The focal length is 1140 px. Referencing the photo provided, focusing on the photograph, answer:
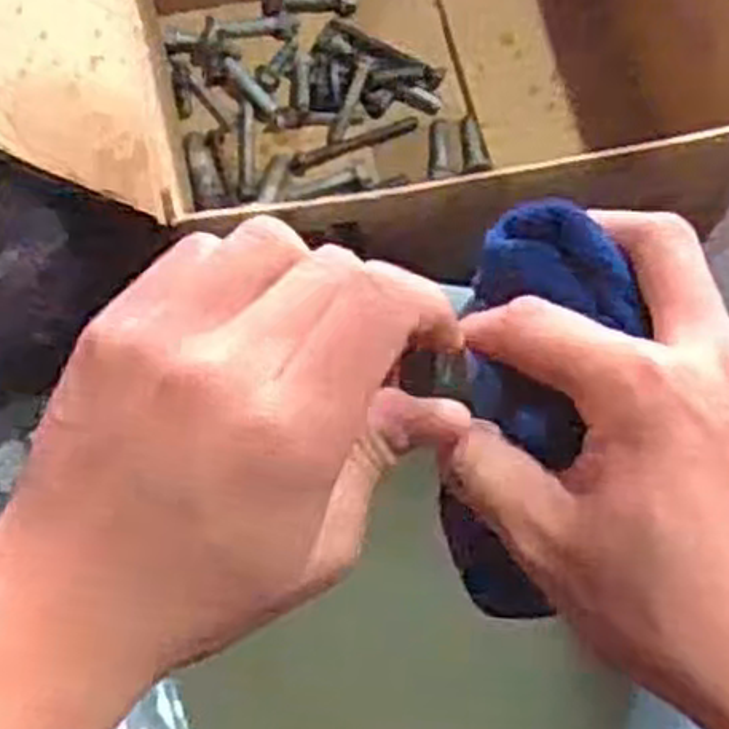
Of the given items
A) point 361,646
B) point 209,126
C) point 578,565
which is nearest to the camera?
point 578,565

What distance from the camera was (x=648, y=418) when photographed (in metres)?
0.278

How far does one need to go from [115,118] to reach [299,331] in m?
0.429

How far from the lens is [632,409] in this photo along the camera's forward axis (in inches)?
11.06

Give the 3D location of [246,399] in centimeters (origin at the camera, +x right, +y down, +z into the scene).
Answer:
(-2.8, 0.8, 27.0)

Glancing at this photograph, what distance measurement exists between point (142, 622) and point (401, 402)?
8.6 cm

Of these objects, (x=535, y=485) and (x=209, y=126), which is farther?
(x=209, y=126)

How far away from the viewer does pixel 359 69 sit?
0.940m

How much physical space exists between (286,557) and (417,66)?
0.726 meters

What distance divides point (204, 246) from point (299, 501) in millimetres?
75

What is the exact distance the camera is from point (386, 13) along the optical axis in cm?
96.0

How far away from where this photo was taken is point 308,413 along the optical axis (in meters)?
0.268

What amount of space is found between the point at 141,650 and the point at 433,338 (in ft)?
0.344

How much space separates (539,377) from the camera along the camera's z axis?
0.991 feet

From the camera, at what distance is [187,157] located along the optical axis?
0.905 metres

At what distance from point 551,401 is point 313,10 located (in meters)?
0.730

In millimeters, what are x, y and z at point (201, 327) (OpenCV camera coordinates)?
(-40, -9, 286)

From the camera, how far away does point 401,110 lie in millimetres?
935

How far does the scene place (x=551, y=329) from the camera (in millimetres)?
303

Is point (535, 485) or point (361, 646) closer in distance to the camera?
point (535, 485)

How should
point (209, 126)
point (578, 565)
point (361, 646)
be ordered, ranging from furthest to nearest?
point (209, 126) > point (361, 646) > point (578, 565)

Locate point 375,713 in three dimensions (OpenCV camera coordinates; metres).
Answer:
(0.008, 0.227, 0.753)
